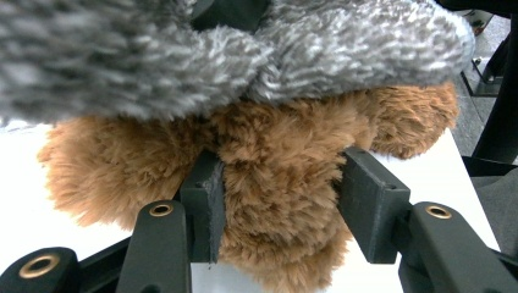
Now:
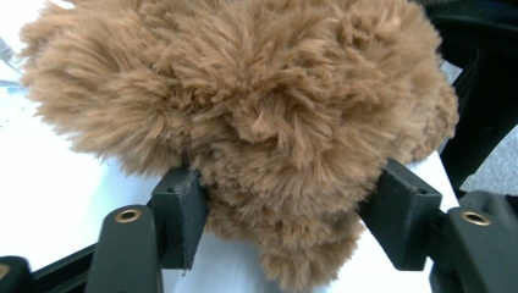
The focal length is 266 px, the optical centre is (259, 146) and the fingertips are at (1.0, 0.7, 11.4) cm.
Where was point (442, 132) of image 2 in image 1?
[442, 127]
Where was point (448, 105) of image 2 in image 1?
[446, 104]
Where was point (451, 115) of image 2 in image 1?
[450, 111]
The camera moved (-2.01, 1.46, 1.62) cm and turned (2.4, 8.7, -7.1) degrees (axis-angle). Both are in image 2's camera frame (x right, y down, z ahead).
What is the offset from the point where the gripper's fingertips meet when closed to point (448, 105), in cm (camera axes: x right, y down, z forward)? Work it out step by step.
In image 1: (446, 104)
Lens distortion: small
Without the rotation = (446, 104) rotated by (-2.4, -8.7, 7.1) degrees = (393, 137)
Parallax in x = 393 - 448 = -55 px
Pixels from centre = 393 - 259 = 134 px
Depth = (focal length × move right - pixels from centre × move ahead) / parallax = (266 × (-2.01) - 134 × 1.62) / (-55) = (-534.66 - 217.08) / (-55) = -751.74 / (-55) = 13.7 cm
Right of the camera ≈ 9.9 cm
Down from the camera ≈ -2.1 cm
From the fingertips = (right, down, depth) - fingertips = (9.9, -2.1, 13.7) - (1.0, 0.7, 11.4) = (8.9, -2.8, 2.3) cm
Between the fingers? no
